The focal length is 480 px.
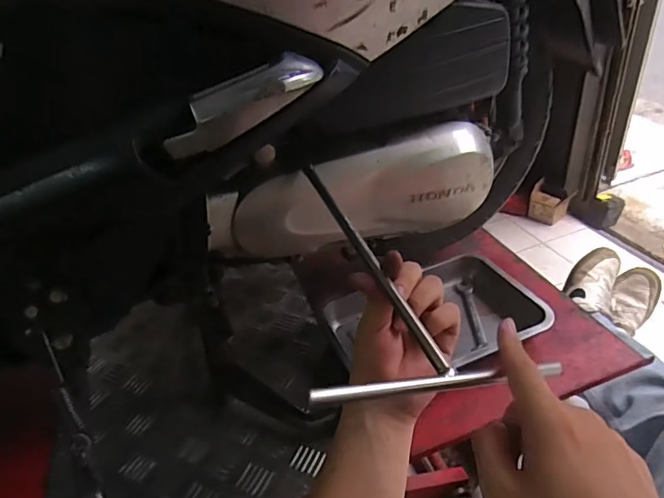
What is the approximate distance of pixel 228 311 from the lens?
2.783ft

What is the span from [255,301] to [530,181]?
1413mm

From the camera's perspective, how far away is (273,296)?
87.6cm

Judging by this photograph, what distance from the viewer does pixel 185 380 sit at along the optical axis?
28.51 inches

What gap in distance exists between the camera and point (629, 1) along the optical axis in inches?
58.36

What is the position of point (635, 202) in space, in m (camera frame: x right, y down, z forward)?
(1.288, -0.199, 2.036)

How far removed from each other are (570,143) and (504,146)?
50.74 inches

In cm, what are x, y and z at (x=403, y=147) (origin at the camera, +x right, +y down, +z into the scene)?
(8.0, -11.3, 53.3)

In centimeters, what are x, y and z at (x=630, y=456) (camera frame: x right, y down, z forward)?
(16.0, 11.1, 25.7)

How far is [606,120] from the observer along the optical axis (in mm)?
1714

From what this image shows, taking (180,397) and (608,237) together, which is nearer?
(180,397)

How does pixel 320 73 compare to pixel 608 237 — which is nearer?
pixel 320 73

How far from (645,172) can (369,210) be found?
2.387 metres

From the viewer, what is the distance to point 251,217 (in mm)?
501

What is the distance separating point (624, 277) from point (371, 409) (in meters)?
0.994

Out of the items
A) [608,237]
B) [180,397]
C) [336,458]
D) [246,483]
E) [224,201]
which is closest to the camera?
[336,458]

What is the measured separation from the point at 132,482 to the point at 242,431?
0.490 feet

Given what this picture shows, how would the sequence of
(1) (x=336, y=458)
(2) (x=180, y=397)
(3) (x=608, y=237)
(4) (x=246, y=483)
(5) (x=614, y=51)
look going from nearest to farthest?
1. (1) (x=336, y=458)
2. (4) (x=246, y=483)
3. (2) (x=180, y=397)
4. (5) (x=614, y=51)
5. (3) (x=608, y=237)

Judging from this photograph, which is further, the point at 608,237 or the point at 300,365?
the point at 608,237

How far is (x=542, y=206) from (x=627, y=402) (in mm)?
1279

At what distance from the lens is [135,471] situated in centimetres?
61.9

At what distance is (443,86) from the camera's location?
523 millimetres

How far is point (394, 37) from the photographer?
41.8 centimetres
